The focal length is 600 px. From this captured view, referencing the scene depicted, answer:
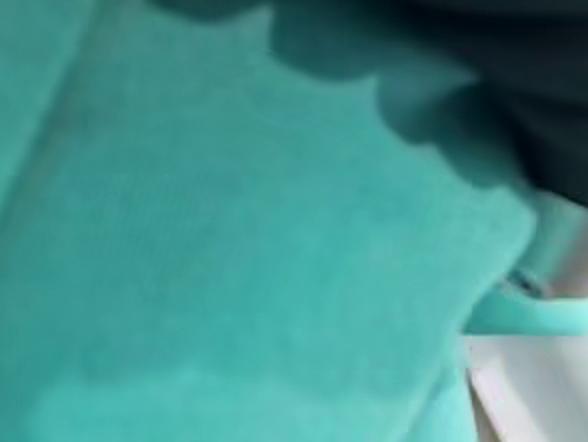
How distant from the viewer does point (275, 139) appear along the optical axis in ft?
0.255

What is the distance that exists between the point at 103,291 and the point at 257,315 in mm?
20

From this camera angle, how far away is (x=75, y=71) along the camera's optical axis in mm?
69

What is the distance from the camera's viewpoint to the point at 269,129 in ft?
0.254

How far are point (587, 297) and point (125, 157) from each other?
0.091 meters

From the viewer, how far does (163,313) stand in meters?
0.075

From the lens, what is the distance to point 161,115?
73 millimetres

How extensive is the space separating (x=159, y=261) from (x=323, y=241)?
0.022 metres

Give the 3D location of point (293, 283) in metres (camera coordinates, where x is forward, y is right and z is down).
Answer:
(0.081, 0.000, 0.008)

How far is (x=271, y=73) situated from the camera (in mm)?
77

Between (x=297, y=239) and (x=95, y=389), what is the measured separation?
0.031 m

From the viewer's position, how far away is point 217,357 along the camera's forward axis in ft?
0.257

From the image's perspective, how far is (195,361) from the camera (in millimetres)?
77

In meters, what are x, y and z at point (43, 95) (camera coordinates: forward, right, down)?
(0.067, -0.029, -0.015)

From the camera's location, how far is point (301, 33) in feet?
0.250

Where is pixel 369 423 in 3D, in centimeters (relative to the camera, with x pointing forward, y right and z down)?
(9.0, 1.0, 2.8)
